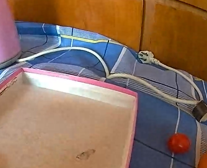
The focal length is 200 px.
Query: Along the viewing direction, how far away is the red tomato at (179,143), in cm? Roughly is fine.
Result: approximately 23 cm
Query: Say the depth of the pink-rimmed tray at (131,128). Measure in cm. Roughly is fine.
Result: approximately 22 cm
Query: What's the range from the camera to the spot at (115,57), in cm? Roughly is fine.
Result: approximately 43 cm
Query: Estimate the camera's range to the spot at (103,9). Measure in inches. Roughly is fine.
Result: approximately 18 in
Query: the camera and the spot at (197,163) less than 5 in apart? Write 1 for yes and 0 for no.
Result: 0
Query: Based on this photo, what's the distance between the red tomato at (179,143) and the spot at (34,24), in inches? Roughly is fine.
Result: approximately 17 in
